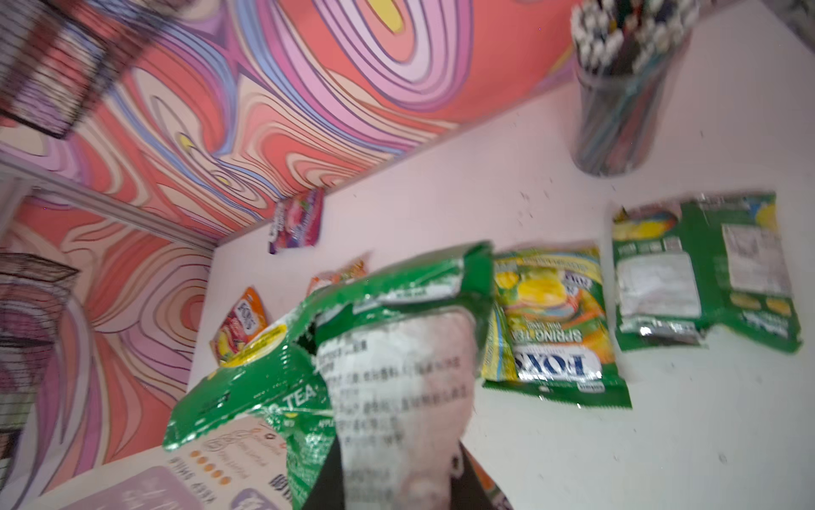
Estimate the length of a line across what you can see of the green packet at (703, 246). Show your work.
Physical size: about 13.4 cm
Edge pixels: (702, 196), (707, 329)
Apparent size = sqrt((707 - 702)^2 + (329 - 196)^2) = 133 px
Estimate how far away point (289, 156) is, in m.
0.59
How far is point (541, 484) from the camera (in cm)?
30.6
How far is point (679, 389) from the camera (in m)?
0.28
